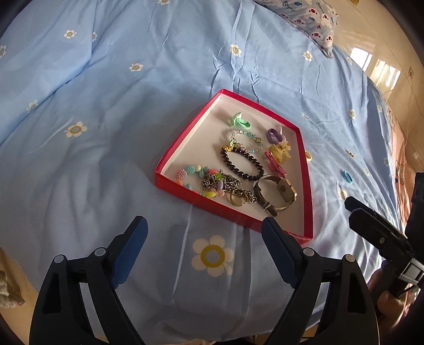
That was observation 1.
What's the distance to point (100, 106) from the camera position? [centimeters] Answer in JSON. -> {"answer_cm": 28.4}
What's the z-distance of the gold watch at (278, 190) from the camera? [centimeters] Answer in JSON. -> {"answer_cm": 23.1}
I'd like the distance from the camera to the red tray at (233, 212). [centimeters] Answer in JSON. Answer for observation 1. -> {"answer_cm": 16.8}
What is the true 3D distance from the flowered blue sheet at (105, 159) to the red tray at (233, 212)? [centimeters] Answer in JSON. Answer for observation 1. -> {"answer_cm": 19.6}
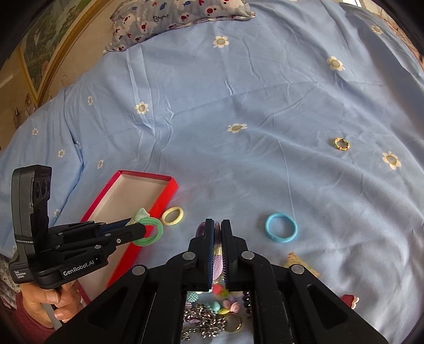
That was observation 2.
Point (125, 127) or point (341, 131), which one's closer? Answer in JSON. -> {"answer": "point (341, 131)"}
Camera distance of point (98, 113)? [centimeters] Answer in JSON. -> {"answer_cm": 50.9}
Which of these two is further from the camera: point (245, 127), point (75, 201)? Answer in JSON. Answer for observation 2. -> {"answer": "point (75, 201)"}
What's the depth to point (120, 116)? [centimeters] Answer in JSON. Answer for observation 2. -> {"answer_cm": 48.6}
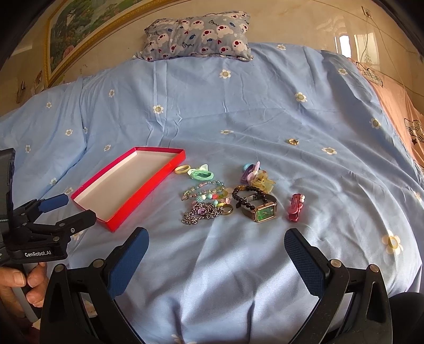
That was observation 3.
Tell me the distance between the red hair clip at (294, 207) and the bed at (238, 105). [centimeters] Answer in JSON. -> {"answer_cm": 49.3}
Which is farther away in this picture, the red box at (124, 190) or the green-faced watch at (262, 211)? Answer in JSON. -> {"answer": "red box"}
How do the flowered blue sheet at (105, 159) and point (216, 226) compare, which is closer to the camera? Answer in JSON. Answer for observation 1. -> {"answer": "point (216, 226)"}
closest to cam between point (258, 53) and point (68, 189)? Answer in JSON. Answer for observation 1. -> {"answer": "point (68, 189)"}
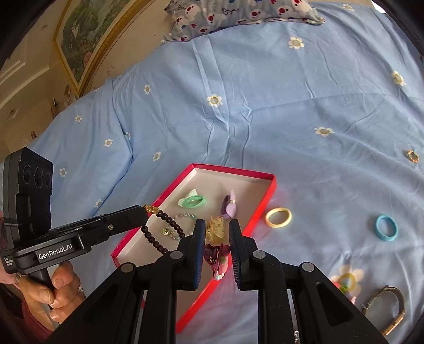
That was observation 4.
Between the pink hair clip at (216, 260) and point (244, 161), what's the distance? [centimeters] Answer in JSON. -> {"answer_cm": 27.6}
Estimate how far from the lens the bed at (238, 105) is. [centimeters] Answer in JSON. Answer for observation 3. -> {"answer_cm": 58.2}
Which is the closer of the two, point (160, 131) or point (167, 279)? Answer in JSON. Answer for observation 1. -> {"answer": "point (167, 279)"}
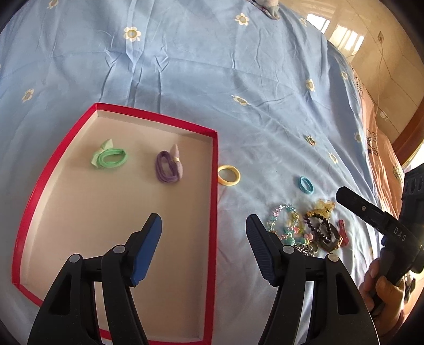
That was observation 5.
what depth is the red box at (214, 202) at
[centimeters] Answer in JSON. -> {"answer_cm": 18.5}
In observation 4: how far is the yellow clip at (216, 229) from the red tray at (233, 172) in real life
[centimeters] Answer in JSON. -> {"answer_cm": 12.8}
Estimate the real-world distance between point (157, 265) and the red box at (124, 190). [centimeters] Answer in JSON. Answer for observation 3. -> {"answer_cm": 24.1}
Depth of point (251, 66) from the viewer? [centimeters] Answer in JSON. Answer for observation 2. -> {"answer_cm": 34.8}
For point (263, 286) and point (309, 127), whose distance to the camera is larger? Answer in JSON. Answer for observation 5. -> {"answer": "point (309, 127)"}
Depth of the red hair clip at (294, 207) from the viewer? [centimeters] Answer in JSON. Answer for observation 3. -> {"answer_cm": 21.9}
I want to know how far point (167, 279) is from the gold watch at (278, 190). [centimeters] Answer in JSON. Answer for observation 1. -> {"answer_cm": 19.5}
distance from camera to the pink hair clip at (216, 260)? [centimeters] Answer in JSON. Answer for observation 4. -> {"answer_cm": 11.3}
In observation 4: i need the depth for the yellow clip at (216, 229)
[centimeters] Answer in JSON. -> {"answer_cm": 23.1}
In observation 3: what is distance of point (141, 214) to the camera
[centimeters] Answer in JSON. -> {"answer_cm": 27.4}
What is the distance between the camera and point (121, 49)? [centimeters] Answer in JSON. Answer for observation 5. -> {"answer_cm": 26.3}
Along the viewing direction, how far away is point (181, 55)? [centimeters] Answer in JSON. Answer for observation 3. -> {"answer_cm": 58.7}
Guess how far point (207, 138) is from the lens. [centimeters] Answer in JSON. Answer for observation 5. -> {"answer_cm": 26.3}
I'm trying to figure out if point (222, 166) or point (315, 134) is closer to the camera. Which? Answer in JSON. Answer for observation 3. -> {"answer": "point (222, 166)"}
